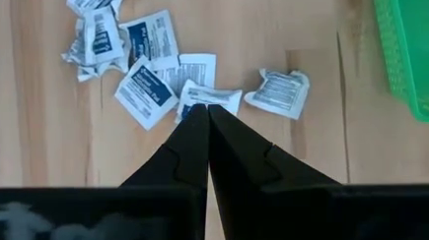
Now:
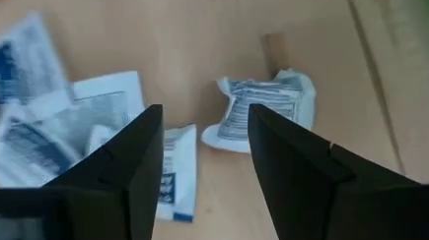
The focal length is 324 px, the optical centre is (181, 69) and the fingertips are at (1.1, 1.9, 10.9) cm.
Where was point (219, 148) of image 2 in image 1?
[251, 104]
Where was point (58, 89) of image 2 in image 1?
[170, 55]
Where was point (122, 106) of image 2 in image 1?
[203, 72]
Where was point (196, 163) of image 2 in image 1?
[238, 111]
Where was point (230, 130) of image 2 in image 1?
[260, 96]
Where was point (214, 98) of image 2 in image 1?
[255, 77]
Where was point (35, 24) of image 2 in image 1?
[164, 16]
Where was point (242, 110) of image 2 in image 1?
[269, 87]
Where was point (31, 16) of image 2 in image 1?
[163, 11]
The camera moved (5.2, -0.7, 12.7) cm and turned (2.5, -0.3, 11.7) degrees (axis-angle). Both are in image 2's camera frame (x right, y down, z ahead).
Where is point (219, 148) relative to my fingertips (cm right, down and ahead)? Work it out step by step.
Match in image 1: (251, 104)
Lens distortion: small
Without the rotation = (251, 104) rotated by (-2.5, 0.3, -11.7) degrees = (260, 103)
Shift in y = 103 − 148 = -45 px
Pixels from centre = 103 − 69 = 34 px
Depth = (focal length × move down − pixels from centre × move ahead) / shift = (324 × (-0.7) − 34 × 12.7) / (-45) = (-226.8 − 431.8) / (-45) = -658.6 / (-45) = 14.6 cm
Right of the camera = (x − centre x) × depth / focal length = (219 − 181) × 14.6 / 324 = 1.7 cm
Down from the camera = (y − centre y) × depth / focal length = (148 − 69) × 14.6 / 324 = 3.6 cm
From the fingertips = (right, down, depth) − fingertips = (1.7, 3.6, 14.6) − (1.1, 1.9, 10.9) = (0.6, 1.7, 3.7) cm
Would the fingertips close on that exact spot? no
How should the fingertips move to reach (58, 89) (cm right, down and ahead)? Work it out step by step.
Match in image 1: (170, 55)
Lens distortion: small
Without the rotation = (170, 55) rotated by (-2.5, 0.3, -11.7) degrees = (171, 71)
Shift in x = 171 − 58 = 113 px
Pixels from centre = 171 − 181 = -10 px
Depth = (focal length × move right − pixels from centre × move ahead) / shift = (324 × 5.2 − (-10) × 12.7) / 113 = (1684.8 − (-127)) / 113 = 1811.8 / 113 = 16.0 cm
Right of the camera = (x − centre x) × depth / focal length = (58 − 181) × 16.0 / 324 = -6.1 cm
Down from the camera = (y − centre y) × depth / focal length = (89 − 69) × 16.0 / 324 = 1.0 cm
From the fingertips = (right, down, depth) − fingertips = (-6.1, 1.0, 16.0) − (1.1, 1.9, 10.9) = (-7.2, -0.9, 5.1) cm
Would the fingertips close on that exact spot? no
